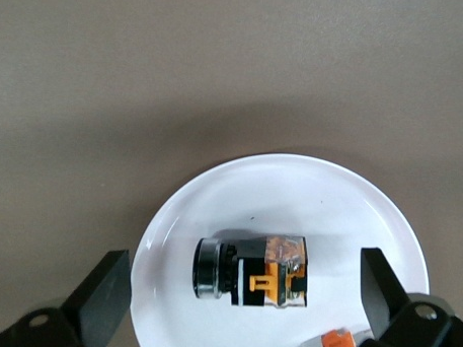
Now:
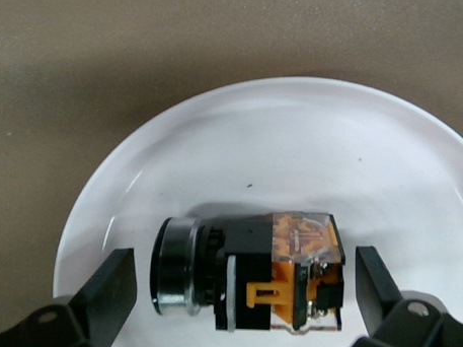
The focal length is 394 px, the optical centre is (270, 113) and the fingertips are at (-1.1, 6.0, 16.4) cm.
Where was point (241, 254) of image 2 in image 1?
[246, 258]
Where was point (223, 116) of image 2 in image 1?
[236, 175]
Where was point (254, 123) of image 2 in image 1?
[256, 179]
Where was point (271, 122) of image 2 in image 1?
[266, 178]
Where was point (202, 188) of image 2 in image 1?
[222, 220]
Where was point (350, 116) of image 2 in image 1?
[316, 175]
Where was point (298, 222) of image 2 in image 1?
[282, 241]
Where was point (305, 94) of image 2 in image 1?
[287, 162]
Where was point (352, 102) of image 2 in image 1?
[317, 168]
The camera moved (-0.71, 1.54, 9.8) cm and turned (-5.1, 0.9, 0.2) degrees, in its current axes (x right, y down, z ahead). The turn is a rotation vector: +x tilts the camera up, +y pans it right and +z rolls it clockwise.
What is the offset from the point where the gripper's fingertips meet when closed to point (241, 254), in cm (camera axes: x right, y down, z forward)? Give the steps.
Same point in image 1: (246, 258)
Lens distortion: small
With the camera's turn undone = (246, 258) rotated by (5.1, -0.9, -0.2) degrees = (241, 220)
Disparity in y = 220 - 254 = -34 px
Pixels from centre = 220 - 113 = 107 px
Depth = (focal length * move down - pixels from centre * move ahead) / disparity = (394 * 1.54 - 107 * 9.8) / (-34) = (606.76 - 1048.6) / (-34) = -441.84 / (-34) = 13.0 cm
Right of the camera = (x - centre x) * depth / focal length = (241 - 270) * 13.0 / 394 = -1.0 cm
Down from the camera = (y - centre y) * depth / focal length = (254 - 113) * 13.0 / 394 = 4.7 cm
Offset = (right, down, depth) - fingertips = (-1.0, 4.7, 13.0) - (-1.1, 6.0, 16.4) = (0.1, -1.3, -3.4) cm
Between the fingers? maybe
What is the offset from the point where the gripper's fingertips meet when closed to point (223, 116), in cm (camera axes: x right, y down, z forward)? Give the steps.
Same point in image 1: (236, 175)
Lens distortion: small
With the camera's turn undone = (236, 175) rotated by (5.1, -0.9, -0.2) degrees = (230, 140)
Disparity in y = 140 - 116 = 24 px
Pixels from centre = 140 - 113 = 27 px
Depth = (focal length * move down - pixels from centre * move ahead) / disparity = (394 * 1.54 - 27 * 9.8) / 24 = (606.76 - 264.6) / 24 = 342.16 / 24 = 14.3 cm
Right of the camera = (x - centre x) * depth / focal length = (223 - 270) * 14.3 / 394 = -1.7 cm
Down from the camera = (y - centre y) * depth / focal length = (116 - 113) * 14.3 / 394 = 0.1 cm
Offset = (right, down, depth) - fingertips = (-1.7, 0.1, 14.3) - (-1.1, 6.0, 16.4) = (-0.6, -5.9, -2.1) cm
Between the fingers? no
